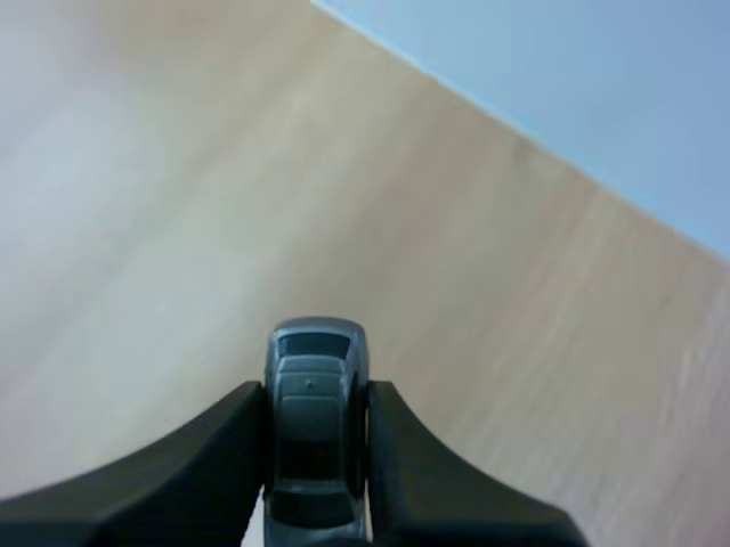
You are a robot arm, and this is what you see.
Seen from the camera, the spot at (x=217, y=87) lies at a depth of 33 centimeters.
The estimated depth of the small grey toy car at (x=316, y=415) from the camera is 10 centimeters.
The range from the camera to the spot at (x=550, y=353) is 27 centimeters.
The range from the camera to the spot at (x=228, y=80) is 34 centimeters.
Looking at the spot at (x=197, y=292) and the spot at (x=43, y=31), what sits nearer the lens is the spot at (x=197, y=292).
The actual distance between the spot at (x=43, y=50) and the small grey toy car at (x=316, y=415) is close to 40 centimeters.
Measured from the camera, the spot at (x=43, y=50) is 34 centimeters away.
